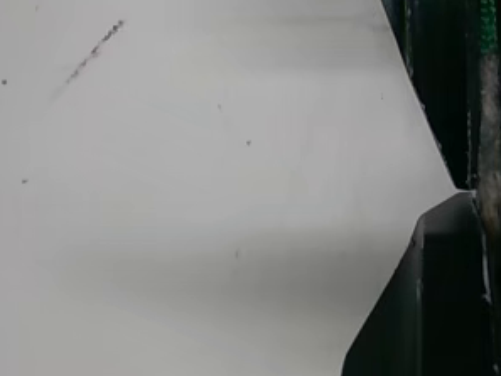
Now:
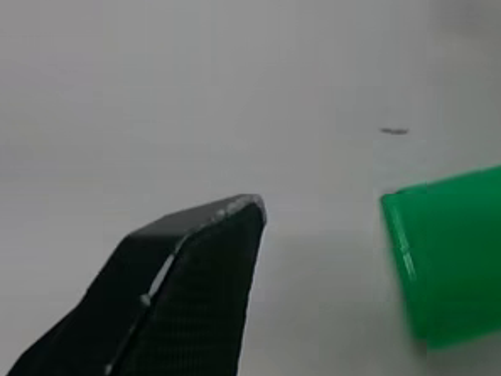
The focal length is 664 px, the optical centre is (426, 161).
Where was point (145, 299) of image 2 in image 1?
on the gripper
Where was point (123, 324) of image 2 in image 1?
on the gripper
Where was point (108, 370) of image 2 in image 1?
on the gripper
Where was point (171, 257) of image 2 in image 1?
on the gripper
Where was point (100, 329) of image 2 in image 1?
on the gripper
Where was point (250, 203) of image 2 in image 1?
on the gripper
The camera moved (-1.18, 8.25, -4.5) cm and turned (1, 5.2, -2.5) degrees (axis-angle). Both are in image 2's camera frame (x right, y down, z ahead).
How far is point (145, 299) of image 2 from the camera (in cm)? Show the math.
Match in image 1: it moves with the camera, so can't triangulate
Estimated depth ≈ 6.5 cm
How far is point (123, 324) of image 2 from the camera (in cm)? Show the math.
Match in image 1: it moves with the camera, so can't triangulate
Estimated depth ≈ 6.3 cm
